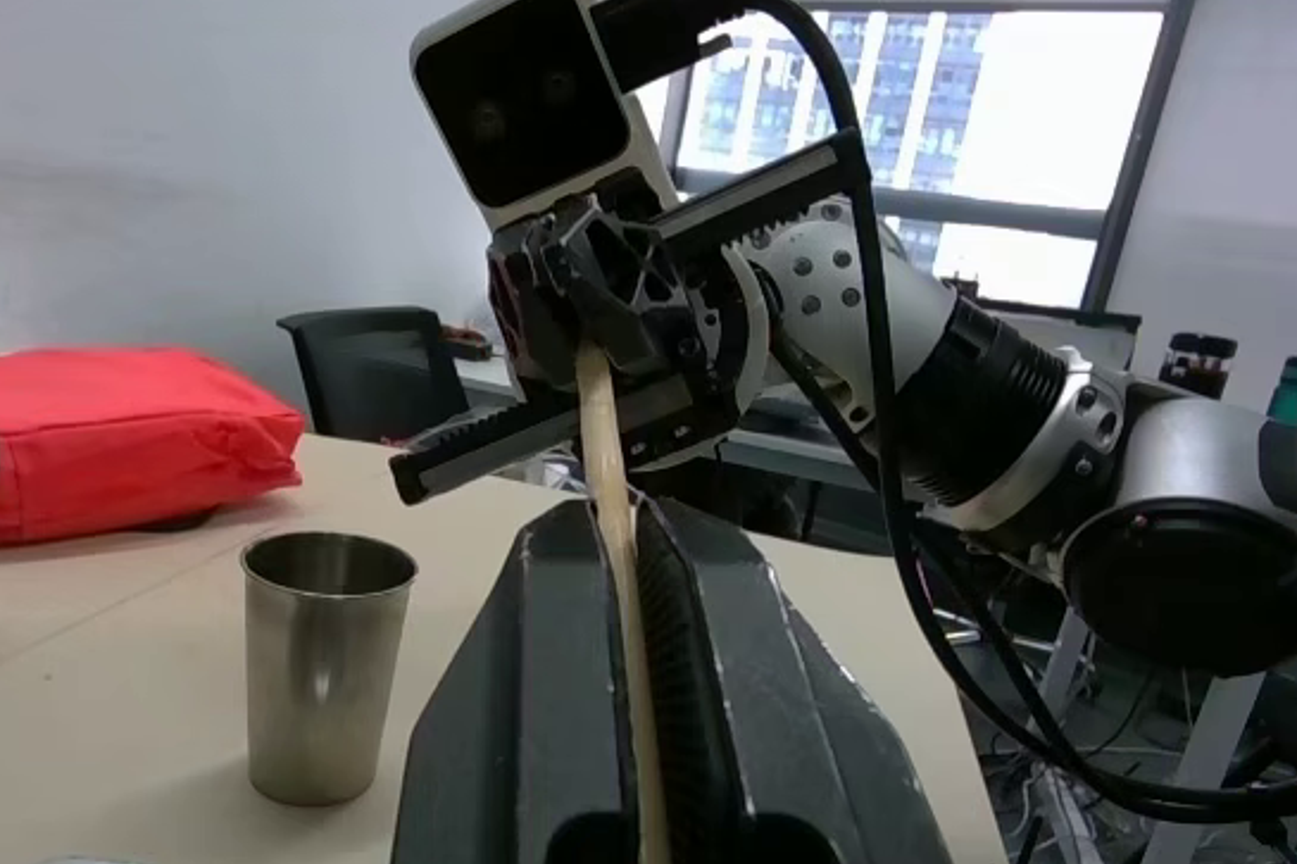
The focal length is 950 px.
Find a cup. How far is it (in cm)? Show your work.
Pixel: (331, 731)
Opposite edges: (328, 534), (328, 803)
Size in the image = 803 − 534 = 269 px
Actual size ≈ 10.1 cm
Distance = focal length × actual size ÷ size in the image = 950 × 10.1 ÷ 269 = 35.7 cm
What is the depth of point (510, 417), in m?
0.20
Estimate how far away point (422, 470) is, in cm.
19.9
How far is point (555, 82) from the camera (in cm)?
21.3
